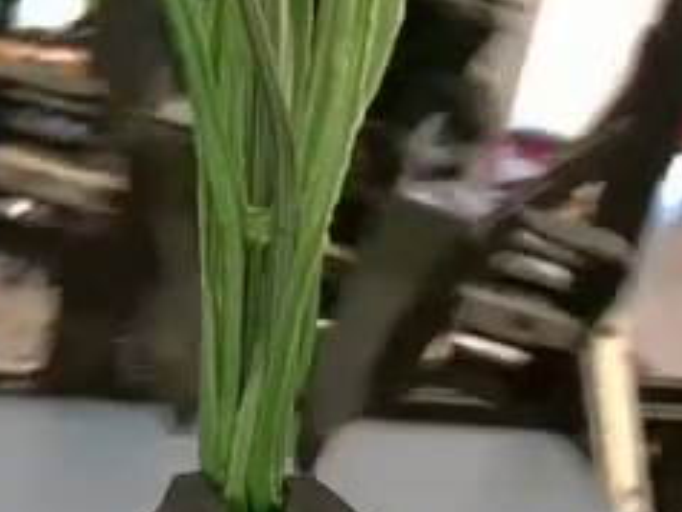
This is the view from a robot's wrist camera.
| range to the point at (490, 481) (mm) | 666 |
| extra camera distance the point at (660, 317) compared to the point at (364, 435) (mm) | 2976 |
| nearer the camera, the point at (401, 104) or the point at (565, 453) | point at (401, 104) |
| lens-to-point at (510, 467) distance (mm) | 690 |
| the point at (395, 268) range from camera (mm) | 260 |
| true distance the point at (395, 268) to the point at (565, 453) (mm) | 513 |
